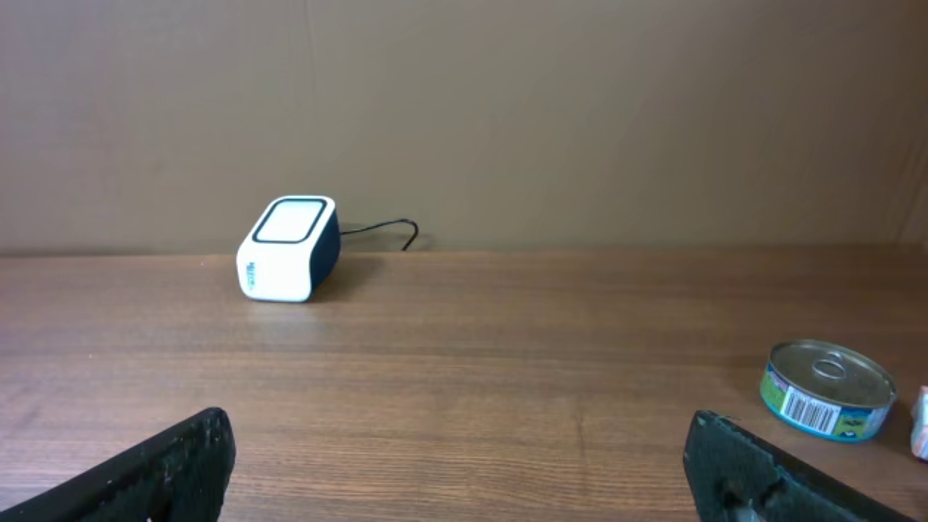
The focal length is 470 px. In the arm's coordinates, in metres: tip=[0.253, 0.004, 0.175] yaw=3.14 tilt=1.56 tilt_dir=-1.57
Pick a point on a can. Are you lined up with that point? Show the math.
Can: at (830, 392)
Spot straight below the gripper: below the image
Offset right in the image ~ 0.251 m
Offset up in the image ~ 0.186 m
Image right, in the arm's axes = (cos(yaw), sin(yaw)) = (cos(3.14), sin(3.14)) = (-1.000, 0.002)
Image up, in the arm's axes = (-sin(yaw), cos(yaw)) = (-0.002, -1.000)
Move = offset right * image right + offset up * image up = 0.251 * (-1.000, 0.002) + 0.186 * (-0.002, -1.000) = (-0.251, -0.185) m
New position = tip + move = (0.253, 0.004) + (-0.251, -0.185) = (0.002, -0.181) m
Length of the move = sqrt((-0.251)**2 + (-0.185)**2) = 0.312 m
Lined up (within 0.02 m)? 0.312 >= 0.02, so no
